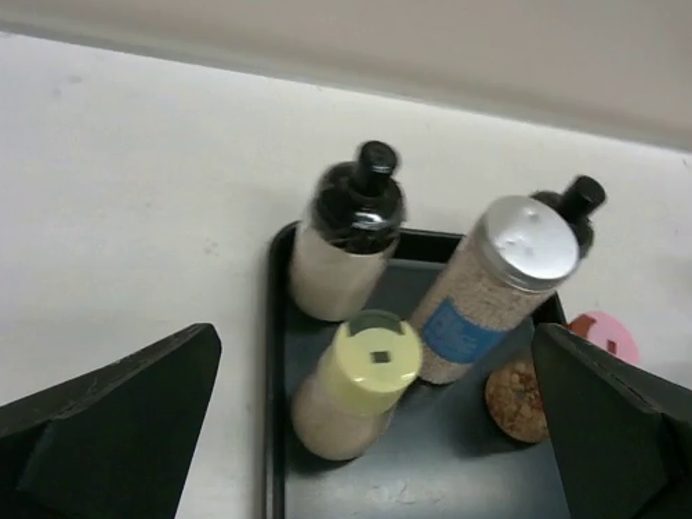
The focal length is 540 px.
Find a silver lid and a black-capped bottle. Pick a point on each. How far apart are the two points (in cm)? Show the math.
Silver lid: pixel (525, 240), depth ~ 29.1 cm
Black-capped bottle: pixel (350, 228), depth ~ 31.6 cm
Gap in the image plane ~ 9.7 cm
Depth gap = 31.6 - 29.1 = 2.5 cm
Distance = sqrt(gap in the image plane**2 + depth gap**2) = sqrt(9.7**2 + 2.5**2) = 10.0 cm
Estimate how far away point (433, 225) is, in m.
0.484
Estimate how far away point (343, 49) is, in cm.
54.4
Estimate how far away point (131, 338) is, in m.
0.348
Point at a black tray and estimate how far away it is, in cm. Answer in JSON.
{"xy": [450, 511], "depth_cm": 35.1}
